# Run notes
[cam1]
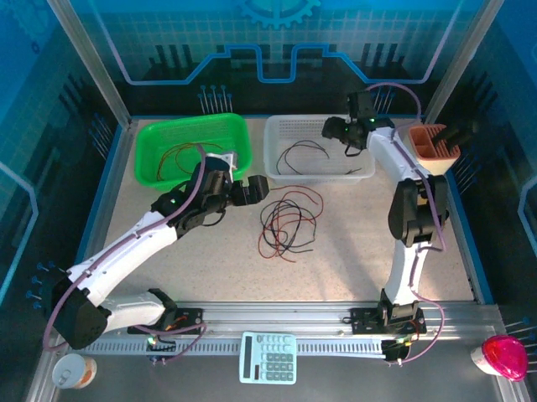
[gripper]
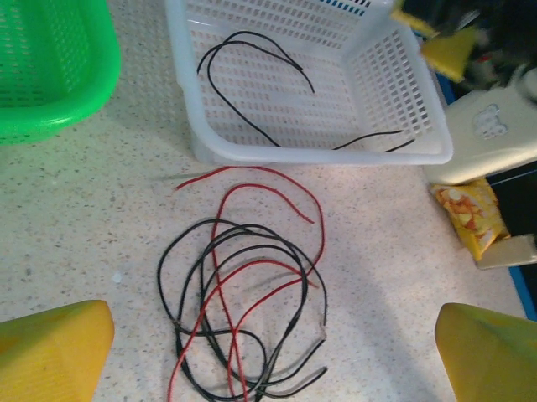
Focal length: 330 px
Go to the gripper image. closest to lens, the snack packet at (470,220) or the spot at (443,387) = spot at (443,387)
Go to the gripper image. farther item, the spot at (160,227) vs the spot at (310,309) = spot at (310,309)
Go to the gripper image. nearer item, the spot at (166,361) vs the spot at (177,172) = spot at (166,361)
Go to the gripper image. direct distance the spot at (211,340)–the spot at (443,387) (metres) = 0.327
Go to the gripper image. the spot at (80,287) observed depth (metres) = 0.262
